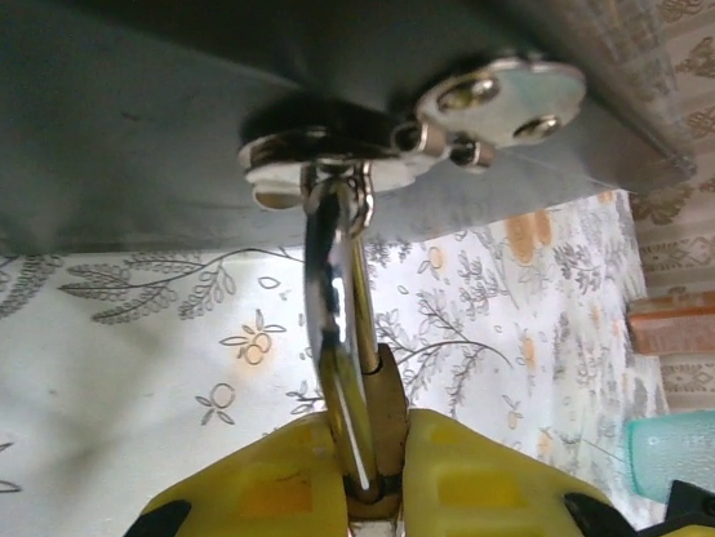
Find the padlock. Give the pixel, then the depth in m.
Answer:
(390,396), 0.085 m

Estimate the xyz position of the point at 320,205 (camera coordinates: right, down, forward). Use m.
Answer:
(-0.005, -0.008, 0.063)

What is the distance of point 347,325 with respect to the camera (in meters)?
0.064

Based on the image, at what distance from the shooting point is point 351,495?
0.242 ft

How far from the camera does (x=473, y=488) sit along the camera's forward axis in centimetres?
7.3

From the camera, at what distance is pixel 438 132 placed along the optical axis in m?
0.064

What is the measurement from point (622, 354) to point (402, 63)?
432 mm

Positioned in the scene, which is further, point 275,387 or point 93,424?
point 275,387

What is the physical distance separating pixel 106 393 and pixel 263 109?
6.9 centimetres

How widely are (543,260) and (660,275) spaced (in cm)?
37.1

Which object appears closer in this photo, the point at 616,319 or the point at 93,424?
the point at 93,424

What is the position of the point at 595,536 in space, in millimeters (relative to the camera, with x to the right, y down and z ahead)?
(26, 30, 56)

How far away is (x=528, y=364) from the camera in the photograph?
256 mm

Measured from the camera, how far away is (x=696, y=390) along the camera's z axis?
55.4 centimetres

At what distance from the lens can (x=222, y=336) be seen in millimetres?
119

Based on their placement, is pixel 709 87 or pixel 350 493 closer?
pixel 350 493

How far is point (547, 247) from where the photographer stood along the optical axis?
30.9 cm

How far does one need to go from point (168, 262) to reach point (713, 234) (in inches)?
24.31
